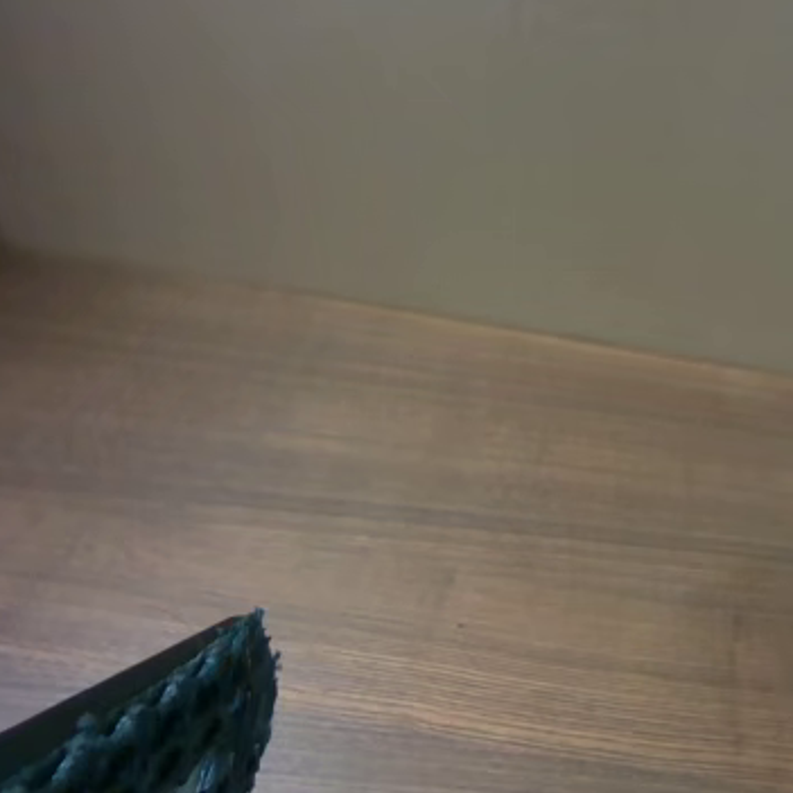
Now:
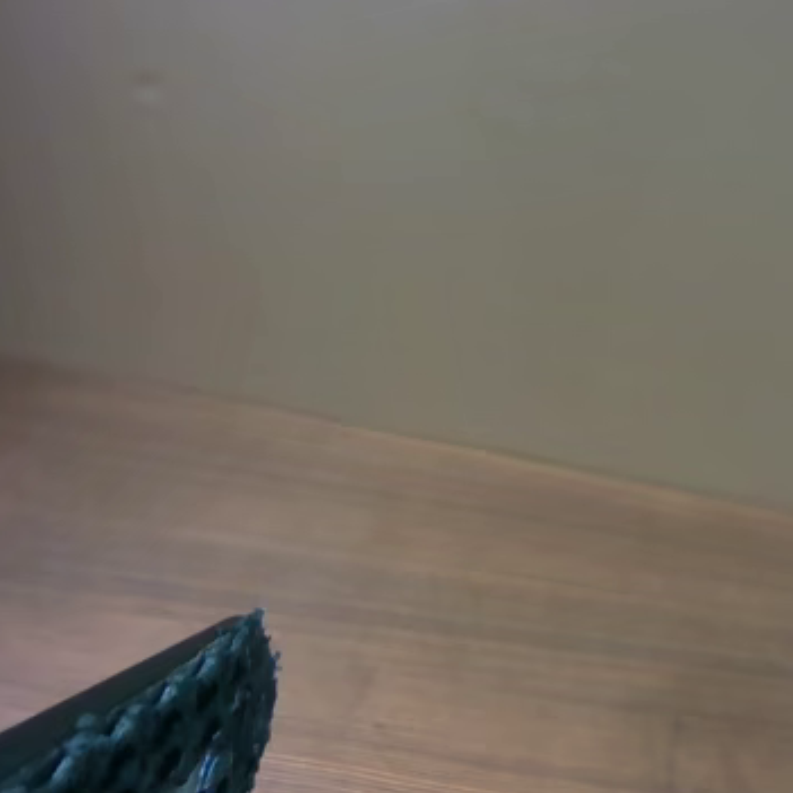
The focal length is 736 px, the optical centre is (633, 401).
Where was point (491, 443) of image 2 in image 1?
[555, 326]
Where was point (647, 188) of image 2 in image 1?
[707, 48]
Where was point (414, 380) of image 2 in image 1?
[474, 266]
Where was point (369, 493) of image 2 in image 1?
[439, 388]
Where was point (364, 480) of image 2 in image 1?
[433, 373]
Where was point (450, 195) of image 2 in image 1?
[494, 69]
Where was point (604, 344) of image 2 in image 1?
[665, 222]
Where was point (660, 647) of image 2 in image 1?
[723, 539]
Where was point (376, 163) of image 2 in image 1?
[413, 38]
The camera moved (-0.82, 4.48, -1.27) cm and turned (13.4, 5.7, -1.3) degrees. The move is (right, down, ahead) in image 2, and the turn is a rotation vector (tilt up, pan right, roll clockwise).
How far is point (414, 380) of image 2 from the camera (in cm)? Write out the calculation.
In image 1: (474, 266)
Lens distortion: small
Without the rotation = (474, 266) rotated by (-13.4, -5.7, 1.3) degrees = (400, 434)
Shift in y = 434 − 380 = 54 px
Pixels from centre = 434 − 401 = 33 px
Depth = (focal length × move down − pixels from centre × move ahead) ÷ shift = (736 × 4.48 − 33 × (-1.27)) ÷ 54 = (3297.28 − (-41.91)) ÷ 54 = 3339.19 ÷ 54 = 61.8 cm
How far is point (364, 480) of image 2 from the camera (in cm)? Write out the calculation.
In image 1: (433, 373)
Lens distortion: small
Without the rotation = (433, 373) rotated by (-13.4, -5.7, 1.3) degrees = (346, 543)
Shift in y = 543 − 480 = 63 px
Pixels from centre = 543 − 401 = 142 px
Depth = (focal length × move down − pixels from centre × move ahead) ÷ shift = (736 × 4.48 − 142 × (-1.27)) ÷ 63 = (3297.28 − (-180.34)) ÷ 63 = 3477.62 ÷ 63 = 55.2 cm
